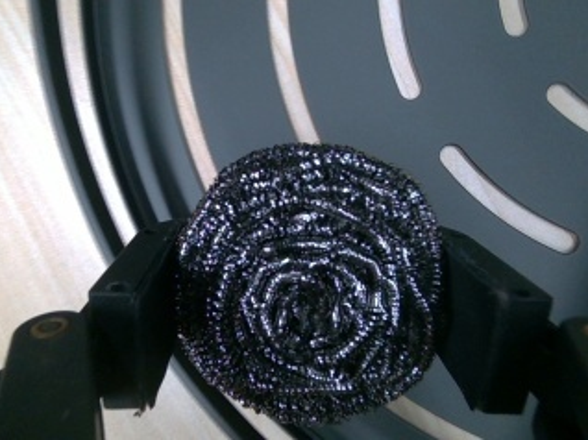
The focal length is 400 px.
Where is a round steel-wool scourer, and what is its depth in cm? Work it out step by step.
Location: (309, 293)
Edges: (178, 283), (439, 283)
Size in the image = 439 - 178 = 261 px
Physical size ≈ 4.5 cm
Depth = focal length * physical size / size in the image = 400 * 4.5 / 261 = 6.9 cm
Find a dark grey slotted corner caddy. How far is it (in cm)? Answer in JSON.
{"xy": [575, 176], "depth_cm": 13.8}
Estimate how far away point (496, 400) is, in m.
0.068
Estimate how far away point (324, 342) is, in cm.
6.3
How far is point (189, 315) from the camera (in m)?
0.072
